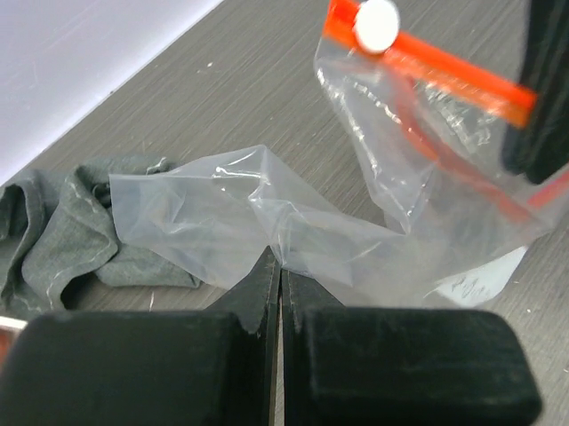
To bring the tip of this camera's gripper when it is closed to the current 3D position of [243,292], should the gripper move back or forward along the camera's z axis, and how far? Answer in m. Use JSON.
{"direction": "back", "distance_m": 0.056}

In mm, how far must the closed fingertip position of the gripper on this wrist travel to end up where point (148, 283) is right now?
229

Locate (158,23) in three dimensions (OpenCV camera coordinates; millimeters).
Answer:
(-205, -311, 561)

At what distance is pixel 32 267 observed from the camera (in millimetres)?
360

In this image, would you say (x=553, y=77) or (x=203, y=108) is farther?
(x=203, y=108)

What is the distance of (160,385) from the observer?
3.0cm

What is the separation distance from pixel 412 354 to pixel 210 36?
2.007 feet

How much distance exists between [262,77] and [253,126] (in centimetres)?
8.8

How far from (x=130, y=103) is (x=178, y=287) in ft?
1.03

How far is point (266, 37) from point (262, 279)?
0.50m

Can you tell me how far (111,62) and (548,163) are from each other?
59.5 cm

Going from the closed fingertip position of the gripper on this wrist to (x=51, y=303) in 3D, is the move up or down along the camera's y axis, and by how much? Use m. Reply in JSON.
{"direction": "down", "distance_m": 0.071}

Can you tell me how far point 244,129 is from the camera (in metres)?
0.44

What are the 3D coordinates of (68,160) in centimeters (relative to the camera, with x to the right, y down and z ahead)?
(-30.4, -7.7, 48.5)

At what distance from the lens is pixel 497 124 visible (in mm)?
125

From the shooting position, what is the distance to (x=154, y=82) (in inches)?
20.68

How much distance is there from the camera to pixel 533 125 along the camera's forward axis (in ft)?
0.39

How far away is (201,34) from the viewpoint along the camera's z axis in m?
0.56

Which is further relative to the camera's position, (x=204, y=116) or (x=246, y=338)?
(x=204, y=116)

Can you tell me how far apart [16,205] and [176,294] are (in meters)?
0.20

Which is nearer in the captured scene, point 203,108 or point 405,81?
point 405,81

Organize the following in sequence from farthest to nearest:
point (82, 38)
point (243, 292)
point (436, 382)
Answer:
point (82, 38) → point (243, 292) → point (436, 382)

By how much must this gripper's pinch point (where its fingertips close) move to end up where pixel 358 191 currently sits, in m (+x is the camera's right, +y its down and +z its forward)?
(0.078, -0.041, 0.206)

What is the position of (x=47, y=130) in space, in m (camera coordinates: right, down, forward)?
(-0.358, -0.128, 0.521)

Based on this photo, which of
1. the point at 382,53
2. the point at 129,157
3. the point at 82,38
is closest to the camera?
the point at 382,53

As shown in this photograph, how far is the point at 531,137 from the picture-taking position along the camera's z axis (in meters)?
0.12

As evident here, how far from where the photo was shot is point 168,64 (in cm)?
54.1
